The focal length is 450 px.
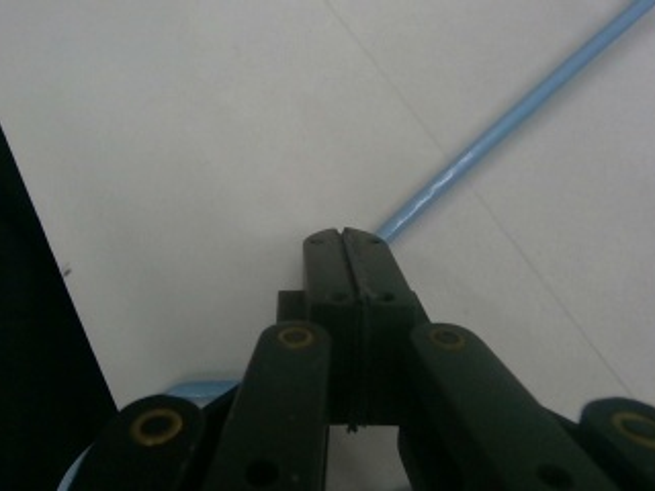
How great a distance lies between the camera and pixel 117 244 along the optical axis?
12.4cm

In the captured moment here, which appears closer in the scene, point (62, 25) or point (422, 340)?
point (422, 340)

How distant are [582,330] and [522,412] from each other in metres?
0.066

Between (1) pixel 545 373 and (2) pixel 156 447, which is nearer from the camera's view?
(2) pixel 156 447

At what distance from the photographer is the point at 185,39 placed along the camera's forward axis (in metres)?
0.137

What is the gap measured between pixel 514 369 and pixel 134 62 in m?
0.140

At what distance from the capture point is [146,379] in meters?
0.115

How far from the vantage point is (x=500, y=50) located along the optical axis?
0.126m

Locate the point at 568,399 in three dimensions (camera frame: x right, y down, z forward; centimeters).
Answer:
(5.5, 3.5, 10.5)

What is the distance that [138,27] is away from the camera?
0.140 meters

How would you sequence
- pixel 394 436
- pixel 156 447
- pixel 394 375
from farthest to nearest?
pixel 394 436 → pixel 394 375 → pixel 156 447

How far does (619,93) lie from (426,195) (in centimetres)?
5.7

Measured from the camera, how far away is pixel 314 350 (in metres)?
0.065

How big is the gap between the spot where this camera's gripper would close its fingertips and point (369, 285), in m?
0.035

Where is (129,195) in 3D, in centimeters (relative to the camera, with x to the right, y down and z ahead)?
(-5.8, -1.5, 12.7)

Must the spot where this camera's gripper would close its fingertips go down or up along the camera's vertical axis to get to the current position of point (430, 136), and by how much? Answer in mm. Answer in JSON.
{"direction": "up", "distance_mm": 36}

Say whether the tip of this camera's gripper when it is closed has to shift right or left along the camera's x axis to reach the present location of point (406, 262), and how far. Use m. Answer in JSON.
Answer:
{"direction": "right", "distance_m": 0.018}

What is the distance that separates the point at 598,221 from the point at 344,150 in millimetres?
66

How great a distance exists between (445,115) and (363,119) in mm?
22

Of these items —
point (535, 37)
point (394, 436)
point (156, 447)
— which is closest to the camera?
point (156, 447)

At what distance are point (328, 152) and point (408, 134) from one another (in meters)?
0.022

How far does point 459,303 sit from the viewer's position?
11.2 cm

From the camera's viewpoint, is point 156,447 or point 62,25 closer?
point 156,447

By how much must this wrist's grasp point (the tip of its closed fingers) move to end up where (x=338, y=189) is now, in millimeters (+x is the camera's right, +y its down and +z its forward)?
(1, -22, 9)

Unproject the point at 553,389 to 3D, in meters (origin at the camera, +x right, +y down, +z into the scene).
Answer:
(0.052, 0.033, 0.106)

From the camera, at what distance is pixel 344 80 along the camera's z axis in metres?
0.129

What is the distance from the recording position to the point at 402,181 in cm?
12.1
